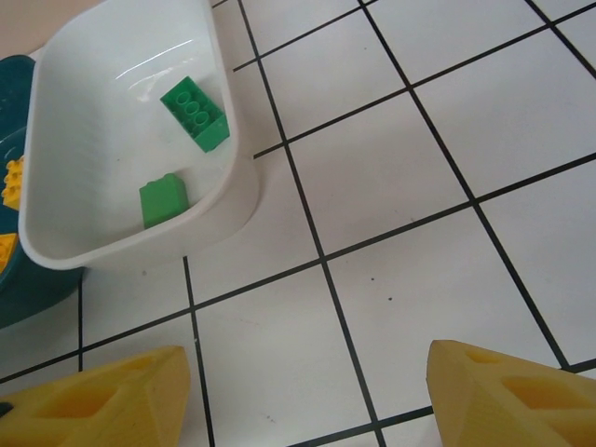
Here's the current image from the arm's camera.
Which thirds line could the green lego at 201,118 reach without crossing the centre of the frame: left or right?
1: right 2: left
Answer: 2
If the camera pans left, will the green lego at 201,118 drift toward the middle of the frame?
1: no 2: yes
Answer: 2
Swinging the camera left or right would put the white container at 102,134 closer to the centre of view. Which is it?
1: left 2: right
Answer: 1
